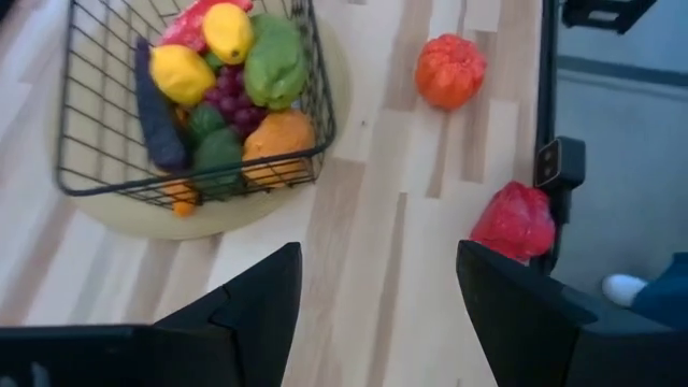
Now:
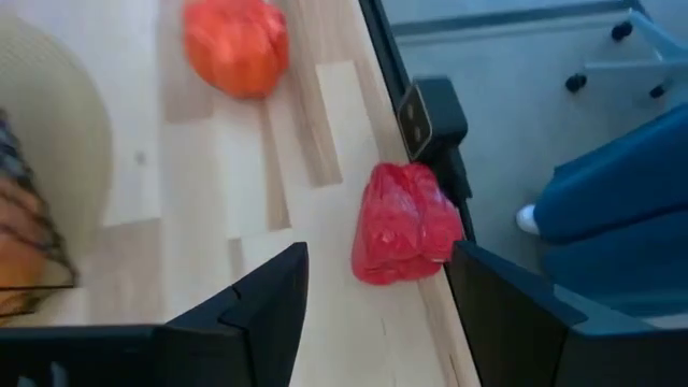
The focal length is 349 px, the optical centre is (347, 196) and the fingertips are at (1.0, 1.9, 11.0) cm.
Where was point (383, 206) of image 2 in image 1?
[509, 206]
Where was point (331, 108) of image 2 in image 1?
[491, 131]
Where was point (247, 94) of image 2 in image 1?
[440, 106]
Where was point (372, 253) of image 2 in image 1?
[492, 230]
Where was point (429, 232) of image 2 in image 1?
[532, 232]
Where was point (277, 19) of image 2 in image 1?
[482, 66]
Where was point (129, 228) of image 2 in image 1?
[348, 163]
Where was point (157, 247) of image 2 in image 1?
[360, 180]
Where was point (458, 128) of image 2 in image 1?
[577, 178]
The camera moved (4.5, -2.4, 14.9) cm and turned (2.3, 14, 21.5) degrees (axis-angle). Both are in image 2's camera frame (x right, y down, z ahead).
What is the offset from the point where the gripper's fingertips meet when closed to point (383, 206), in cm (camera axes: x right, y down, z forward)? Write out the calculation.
In image 1: (509, 206)
Lens distortion: small, but the shift is too small to rely on once the turn is undone
Depth by eye ≈ 19.8 cm
Right of the camera = (x - centre x) × depth / focal length = (383 - 347) × 19.8 / 349 = 2.0 cm
Down from the camera = (y - centre y) × depth / focal length = (206 - 196) × 19.8 / 349 = 0.6 cm
From the fingertips = (right, down, depth) - fingertips = (2.0, 0.6, 19.8) - (1.0, 1.9, 11.0) = (1.0, -1.3, 8.8) cm
Would closing now pinch that exact spot? no
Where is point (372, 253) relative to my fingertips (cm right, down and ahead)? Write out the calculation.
In image 1: (492, 230)
Lens distortion: small
Corrected for the turn = (492, 230) rotated by (-2.3, -14, -21.5) degrees = (406, 204)
Parallax in y = 204 - 253 = -49 px
Pixels from centre = 204 - 196 = 8 px
Depth = (focal length × move down - pixels from centre × move ahead) / parallax = (349 × (-2.4) - 8 × 14.9) / (-49) = (-837.6 - 119.2) / (-49) = -956.8 / (-49) = 19.5 cm
Right of the camera = (x - centre x) × depth / focal length = (372 - 347) × 19.5 / 349 = 1.4 cm
Down from the camera = (y - centre y) × depth / focal length = (253 - 196) × 19.5 / 349 = 3.2 cm
From the fingertips = (right, down, depth) - fingertips = (1.4, 3.2, 19.5) - (1.0, 1.9, 11.0) = (0.4, 1.3, 8.5) cm
Would closing now pinch that exact spot? no
